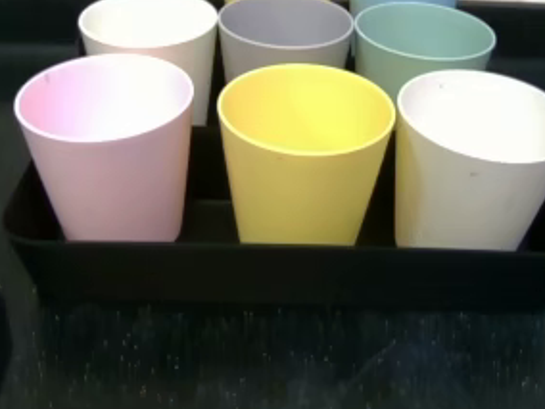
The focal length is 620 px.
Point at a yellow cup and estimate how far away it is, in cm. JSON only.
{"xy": [309, 116], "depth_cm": 30.4}
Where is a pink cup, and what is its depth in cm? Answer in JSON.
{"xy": [104, 106], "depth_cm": 29.0}
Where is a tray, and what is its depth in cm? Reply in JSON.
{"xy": [206, 269], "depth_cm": 26.7}
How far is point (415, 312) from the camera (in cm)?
28.2
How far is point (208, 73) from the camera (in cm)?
35.9
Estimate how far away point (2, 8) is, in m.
0.46
